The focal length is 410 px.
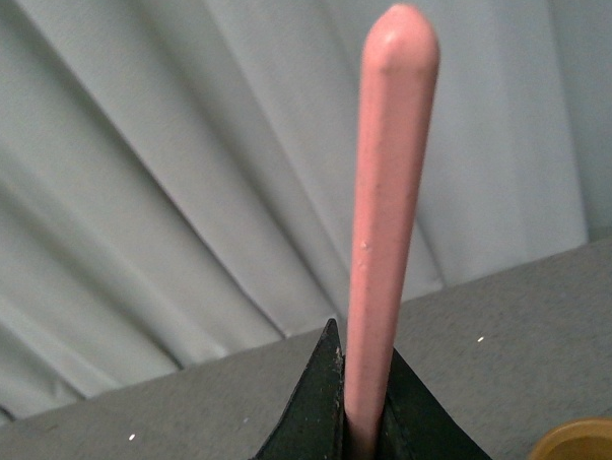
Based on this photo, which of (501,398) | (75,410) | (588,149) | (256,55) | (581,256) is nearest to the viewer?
(256,55)

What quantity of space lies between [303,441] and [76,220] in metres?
0.47

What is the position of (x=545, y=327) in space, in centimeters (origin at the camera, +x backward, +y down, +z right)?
(-40.2, 9.8, 24.1)

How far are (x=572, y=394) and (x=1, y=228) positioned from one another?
0.61 meters

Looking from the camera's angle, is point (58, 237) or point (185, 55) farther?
point (58, 237)

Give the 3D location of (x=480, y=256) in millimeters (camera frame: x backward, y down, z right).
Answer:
(-477, 31, 207)

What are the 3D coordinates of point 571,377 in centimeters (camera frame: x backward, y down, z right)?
(-35.7, 13.2, 23.9)

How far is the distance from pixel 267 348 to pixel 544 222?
14.78 inches

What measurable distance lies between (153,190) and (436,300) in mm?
350

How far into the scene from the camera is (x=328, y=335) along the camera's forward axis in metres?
0.09

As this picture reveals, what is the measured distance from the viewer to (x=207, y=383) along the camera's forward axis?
1.843 feet

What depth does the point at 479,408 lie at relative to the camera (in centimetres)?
37.3

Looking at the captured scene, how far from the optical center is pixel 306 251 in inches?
19.03

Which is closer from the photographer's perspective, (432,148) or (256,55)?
(256,55)

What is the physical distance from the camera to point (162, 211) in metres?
0.44

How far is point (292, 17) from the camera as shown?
0.31m

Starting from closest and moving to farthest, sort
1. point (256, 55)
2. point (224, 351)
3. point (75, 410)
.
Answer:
1. point (256, 55)
2. point (224, 351)
3. point (75, 410)

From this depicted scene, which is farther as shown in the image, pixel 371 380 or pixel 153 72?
pixel 153 72

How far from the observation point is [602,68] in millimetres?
364

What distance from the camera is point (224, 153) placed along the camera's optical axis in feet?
1.30

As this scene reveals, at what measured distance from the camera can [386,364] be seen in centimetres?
6.6

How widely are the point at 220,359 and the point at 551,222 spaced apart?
0.46 m

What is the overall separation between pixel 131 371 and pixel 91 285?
0.543 feet
